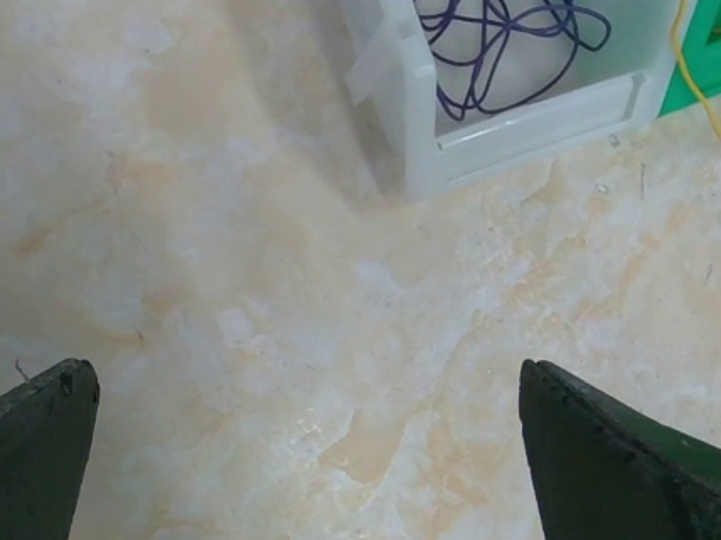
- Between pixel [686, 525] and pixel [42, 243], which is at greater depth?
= pixel [42, 243]
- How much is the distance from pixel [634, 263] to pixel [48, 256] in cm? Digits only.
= 26.9
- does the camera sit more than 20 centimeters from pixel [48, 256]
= yes
